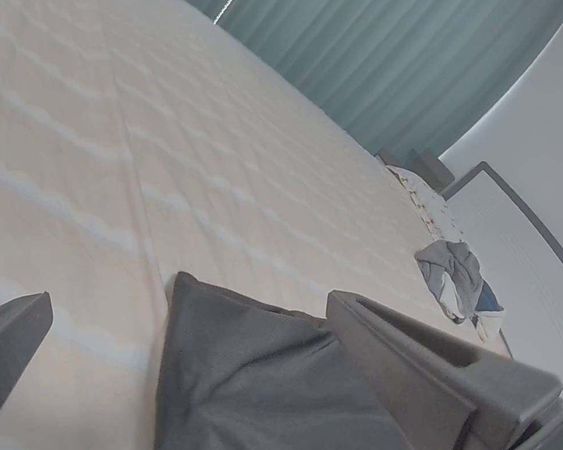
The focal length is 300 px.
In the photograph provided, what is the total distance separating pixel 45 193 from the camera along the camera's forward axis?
0.159m

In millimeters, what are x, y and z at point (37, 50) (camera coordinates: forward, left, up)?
(203, 246, 175)

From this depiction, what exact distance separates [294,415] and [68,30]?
48.2cm

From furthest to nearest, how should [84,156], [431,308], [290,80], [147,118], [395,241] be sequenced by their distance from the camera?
[290,80], [395,241], [431,308], [147,118], [84,156]

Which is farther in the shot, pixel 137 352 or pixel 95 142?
pixel 95 142

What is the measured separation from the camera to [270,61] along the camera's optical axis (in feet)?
4.867

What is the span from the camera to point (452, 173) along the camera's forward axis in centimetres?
191.1

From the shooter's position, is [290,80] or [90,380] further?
[290,80]

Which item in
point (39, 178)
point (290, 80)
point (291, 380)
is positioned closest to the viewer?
point (39, 178)

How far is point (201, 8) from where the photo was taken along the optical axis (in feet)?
4.005

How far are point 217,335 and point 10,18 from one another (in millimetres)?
392

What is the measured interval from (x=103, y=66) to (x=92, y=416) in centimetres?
35.5

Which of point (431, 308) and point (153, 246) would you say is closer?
point (153, 246)

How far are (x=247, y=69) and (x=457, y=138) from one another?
1.784 m

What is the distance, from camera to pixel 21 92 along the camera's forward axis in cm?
17.0

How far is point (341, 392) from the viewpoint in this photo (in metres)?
0.280

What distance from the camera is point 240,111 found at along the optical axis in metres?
0.536

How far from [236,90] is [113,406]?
61.9cm

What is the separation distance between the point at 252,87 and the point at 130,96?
0.488 m

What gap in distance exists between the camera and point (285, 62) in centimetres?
149.8

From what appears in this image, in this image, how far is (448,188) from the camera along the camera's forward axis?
1858 millimetres

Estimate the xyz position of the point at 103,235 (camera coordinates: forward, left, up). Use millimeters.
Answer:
(184, 121, -12)

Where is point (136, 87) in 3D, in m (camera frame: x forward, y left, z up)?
(0.316, 0.178, 0.171)
